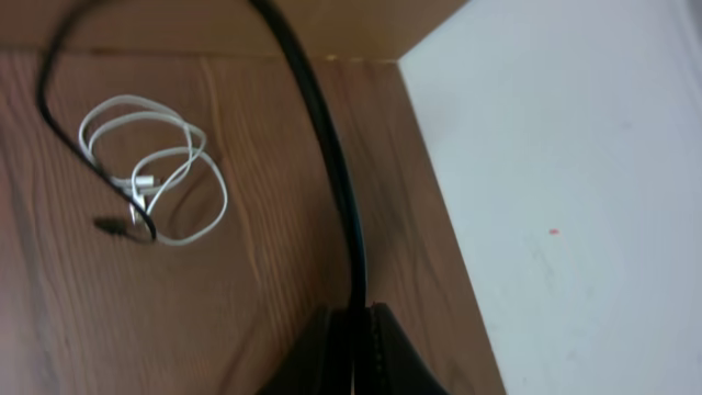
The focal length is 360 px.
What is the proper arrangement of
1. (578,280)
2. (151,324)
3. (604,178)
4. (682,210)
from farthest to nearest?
1. (578,280)
2. (604,178)
3. (682,210)
4. (151,324)

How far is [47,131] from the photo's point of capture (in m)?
0.34

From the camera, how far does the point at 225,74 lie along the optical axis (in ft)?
1.51

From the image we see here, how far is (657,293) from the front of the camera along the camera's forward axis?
0.41 meters

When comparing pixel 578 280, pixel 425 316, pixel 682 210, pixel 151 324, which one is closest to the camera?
pixel 151 324

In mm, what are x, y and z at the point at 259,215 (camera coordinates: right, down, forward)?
(-116, 22, 441)

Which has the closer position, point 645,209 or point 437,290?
point 645,209

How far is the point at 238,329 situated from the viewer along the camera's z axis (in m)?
0.40

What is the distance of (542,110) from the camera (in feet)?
1.55

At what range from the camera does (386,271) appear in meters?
0.53

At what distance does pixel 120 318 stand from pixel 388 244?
34.6 cm

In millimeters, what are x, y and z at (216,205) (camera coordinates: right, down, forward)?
(-160, 9, 416)

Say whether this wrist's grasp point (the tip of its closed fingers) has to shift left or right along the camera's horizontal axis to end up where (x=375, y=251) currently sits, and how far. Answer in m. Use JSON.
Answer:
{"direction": "right", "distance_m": 0.034}

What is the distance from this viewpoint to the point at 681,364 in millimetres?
410

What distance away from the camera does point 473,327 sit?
1.959ft

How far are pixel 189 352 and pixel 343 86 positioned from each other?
0.42 metres

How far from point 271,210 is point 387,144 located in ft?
0.77

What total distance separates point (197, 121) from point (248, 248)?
0.539 feet

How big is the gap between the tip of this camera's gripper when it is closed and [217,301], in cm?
34.1

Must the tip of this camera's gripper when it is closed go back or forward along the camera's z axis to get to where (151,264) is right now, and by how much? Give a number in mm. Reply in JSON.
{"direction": "forward", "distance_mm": 271}

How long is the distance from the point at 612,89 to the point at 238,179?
17.84 inches

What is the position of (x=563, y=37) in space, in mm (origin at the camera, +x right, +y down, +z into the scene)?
(259, -198, 435)

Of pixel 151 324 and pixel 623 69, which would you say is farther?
pixel 623 69

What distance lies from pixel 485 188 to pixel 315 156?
272 mm

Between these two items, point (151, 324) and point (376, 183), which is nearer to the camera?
point (151, 324)

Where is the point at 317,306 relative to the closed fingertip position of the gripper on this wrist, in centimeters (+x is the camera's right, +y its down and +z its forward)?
(-4.5, 10.5, 36.0)

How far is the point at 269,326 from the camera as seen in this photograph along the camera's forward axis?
1.365 ft
